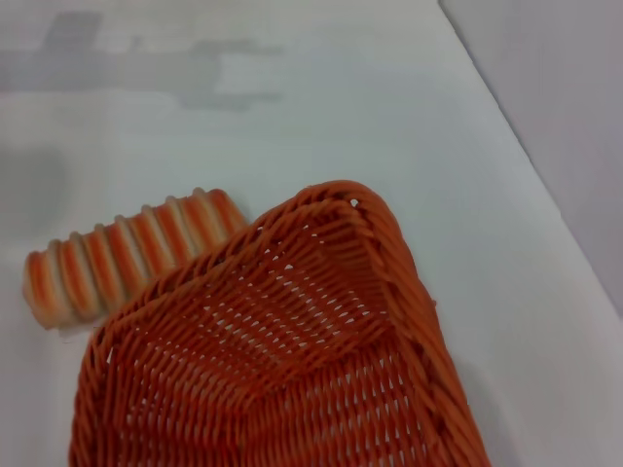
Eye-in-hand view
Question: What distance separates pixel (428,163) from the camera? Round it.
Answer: 19 in

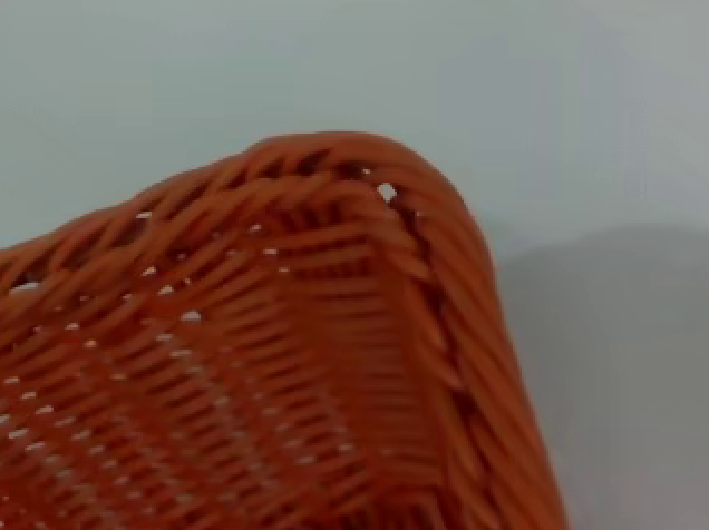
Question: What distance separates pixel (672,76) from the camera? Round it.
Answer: 14 in

